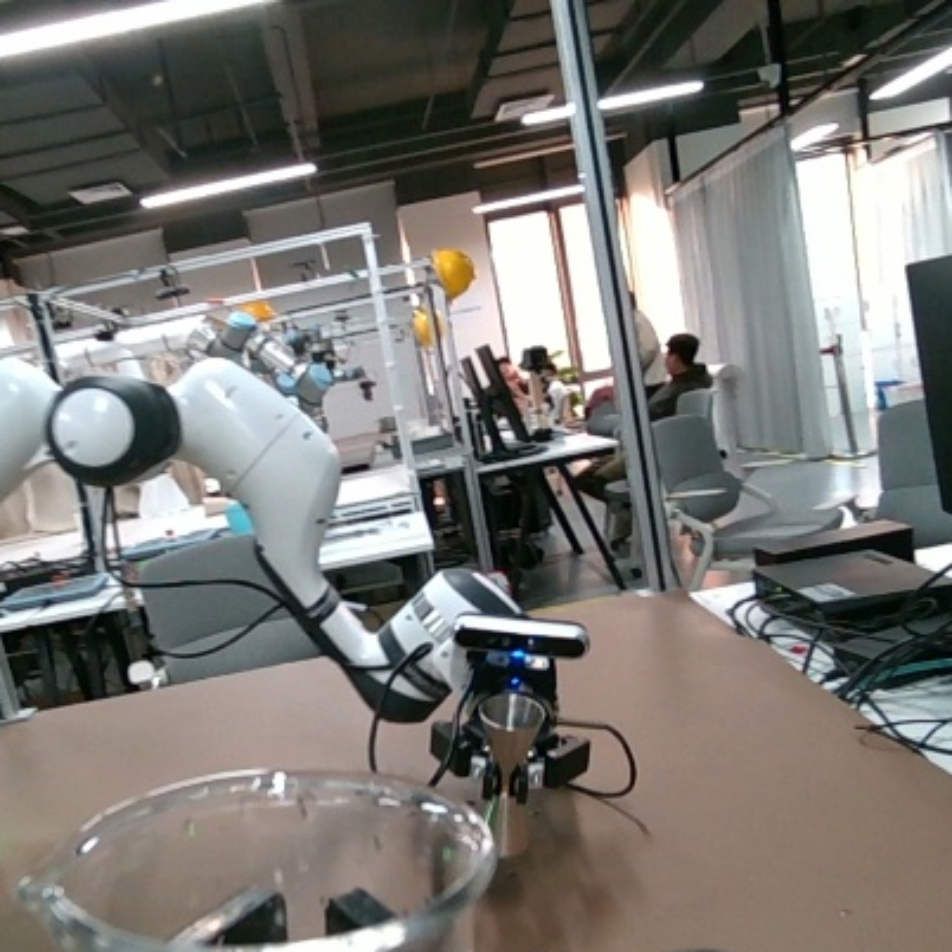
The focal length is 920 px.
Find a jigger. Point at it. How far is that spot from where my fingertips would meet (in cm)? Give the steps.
Where the fingertips would meet: pixel (312, 905), depth ≈ 16.4 cm
Jigger: pixel (512, 716), depth ≈ 78.7 cm
Forward = object depth − fingertip depth = 78.7 − 16.4 = 62.3 cm
Right of the fingertips ≈ 13.1 cm
Down from the fingertips ≈ 6.4 cm
Distance = √(forward² + right² + down²) = √(62.3² + 13.1² + 6.4²) = 64.0 cm
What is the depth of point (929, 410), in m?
1.130
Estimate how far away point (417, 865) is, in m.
0.130
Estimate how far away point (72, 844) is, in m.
0.120
